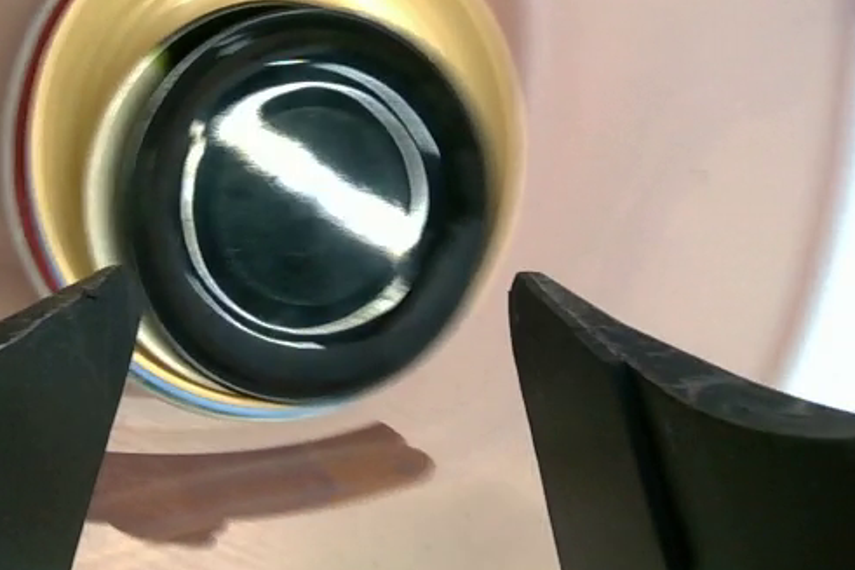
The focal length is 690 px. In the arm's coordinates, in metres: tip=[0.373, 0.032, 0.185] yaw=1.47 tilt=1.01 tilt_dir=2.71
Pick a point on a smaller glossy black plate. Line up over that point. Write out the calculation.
Smaller glossy black plate: at (307, 213)
Where the gripper would land: (201, 266)
Offset right in the image ≈ 0.038 m
Offset up in the image ≈ 0.019 m
Image right, in the arm's axes = (cos(yaw), sin(yaw)) = (cos(1.47), sin(1.47)) = (0.101, 0.995)
Image up, in the arm's axes = (-sin(yaw), cos(yaw)) = (-0.995, 0.101)
Move = offset right * image right + offset up * image up = 0.038 * (0.101, 0.995) + 0.019 * (-0.995, 0.101) = (-0.015, 0.040) m
Target = tip + move = (0.373, 0.032) + (-0.015, 0.040) = (0.358, 0.072) m
Distance to move = sqrt((-0.015)^2 + 0.040^2) = 0.043 m
Lined up to begin with (within 0.02 m)? 0.043 >= 0.02, so no
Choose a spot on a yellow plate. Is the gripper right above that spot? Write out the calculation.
Yellow plate: at (471, 46)
Where the gripper would land: (201, 266)
Offset right in the image ≈ 0.117 m
Offset up in the image ≈ 0.092 m
Image right, in the arm's axes = (cos(yaw), sin(yaw)) = (cos(1.47), sin(1.47)) = (0.101, 0.995)
Image up, in the arm's axes = (-sin(yaw), cos(yaw)) = (-0.995, 0.101)
Move = offset right * image right + offset up * image up = 0.117 * (0.101, 0.995) + 0.092 * (-0.995, 0.101) = (-0.080, 0.126) m
Target = tip + move = (0.373, 0.032) + (-0.080, 0.126) = (0.293, 0.158) m
Distance to move = sqrt((-0.080)^2 + 0.126^2) = 0.149 m
Lined up (within 0.02 m)? 0.149 >= 0.02, so no
